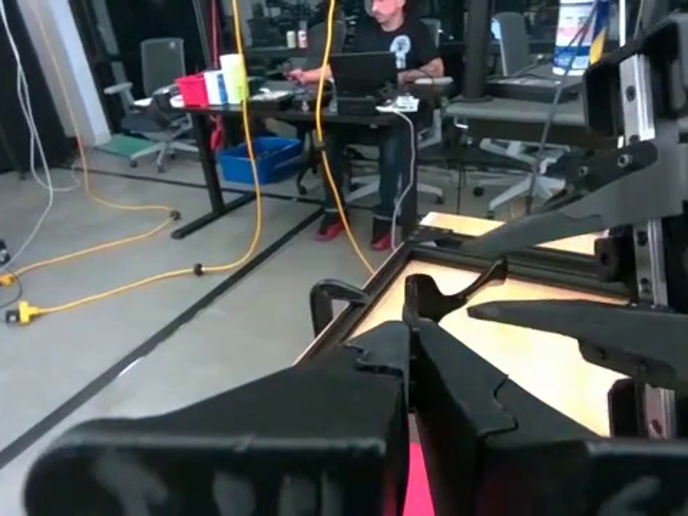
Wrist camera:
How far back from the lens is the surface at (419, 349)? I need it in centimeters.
8.8 centimeters

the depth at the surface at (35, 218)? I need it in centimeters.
341.5 centimeters

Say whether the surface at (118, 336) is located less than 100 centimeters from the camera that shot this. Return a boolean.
false

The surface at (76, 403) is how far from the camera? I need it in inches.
69.8 inches

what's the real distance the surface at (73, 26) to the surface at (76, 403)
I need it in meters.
3.808 meters

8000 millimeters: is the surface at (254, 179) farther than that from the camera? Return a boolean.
false

